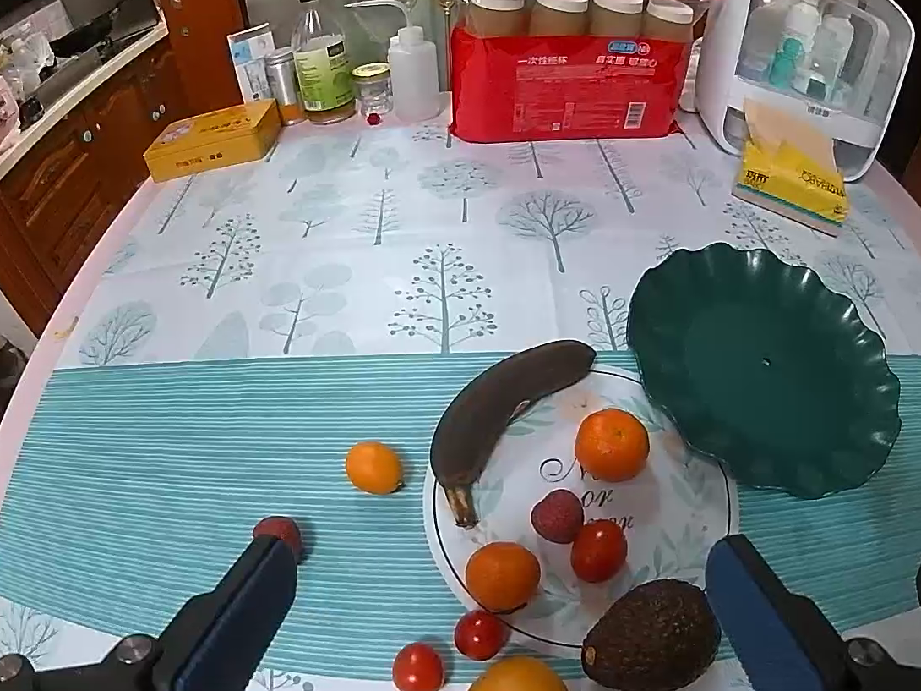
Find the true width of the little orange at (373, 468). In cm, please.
4 centimetres
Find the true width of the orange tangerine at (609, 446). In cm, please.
5 centimetres
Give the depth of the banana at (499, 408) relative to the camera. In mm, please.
329 millimetres
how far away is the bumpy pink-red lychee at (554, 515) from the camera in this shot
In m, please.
0.29 metres
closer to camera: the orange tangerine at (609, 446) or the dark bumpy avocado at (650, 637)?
the dark bumpy avocado
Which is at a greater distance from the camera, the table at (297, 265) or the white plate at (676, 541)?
the table
